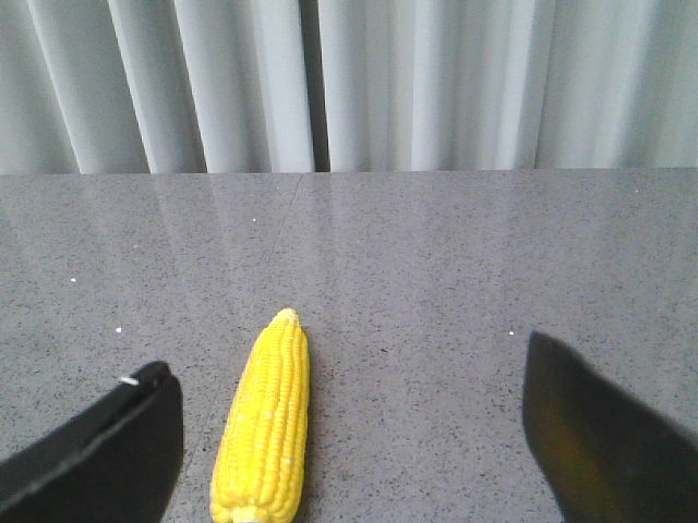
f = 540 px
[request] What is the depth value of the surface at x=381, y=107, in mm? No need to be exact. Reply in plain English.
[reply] Along the camera's viewing axis, the surface at x=381, y=107 is 725 millimeters out.
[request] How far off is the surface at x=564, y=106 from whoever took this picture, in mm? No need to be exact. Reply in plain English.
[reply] The distance from the camera to the surface at x=564, y=106 comes out to 697 millimeters.
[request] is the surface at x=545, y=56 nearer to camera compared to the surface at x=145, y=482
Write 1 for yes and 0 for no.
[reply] 0
